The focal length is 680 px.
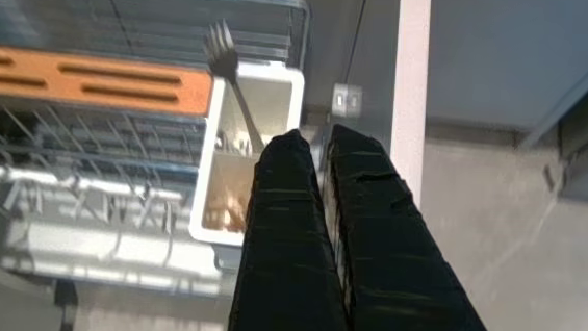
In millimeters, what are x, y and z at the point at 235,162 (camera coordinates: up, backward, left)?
(2, -558, 50)

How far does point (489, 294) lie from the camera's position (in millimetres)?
1089

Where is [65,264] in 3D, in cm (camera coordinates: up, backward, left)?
(-13.6, -91.1, 31.5)

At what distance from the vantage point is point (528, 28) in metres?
0.825

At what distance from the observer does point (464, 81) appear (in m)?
0.960

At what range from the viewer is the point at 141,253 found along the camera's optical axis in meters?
0.919

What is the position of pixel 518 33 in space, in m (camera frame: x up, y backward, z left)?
(0.159, -0.836, -0.269)

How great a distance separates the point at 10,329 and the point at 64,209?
178 millimetres

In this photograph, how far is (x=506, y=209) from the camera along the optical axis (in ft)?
3.696

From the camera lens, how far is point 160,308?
1.060 m

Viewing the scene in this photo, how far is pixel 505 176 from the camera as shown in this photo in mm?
1142

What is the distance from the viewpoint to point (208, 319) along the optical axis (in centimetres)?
105.9

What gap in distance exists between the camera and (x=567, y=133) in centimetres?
111.1
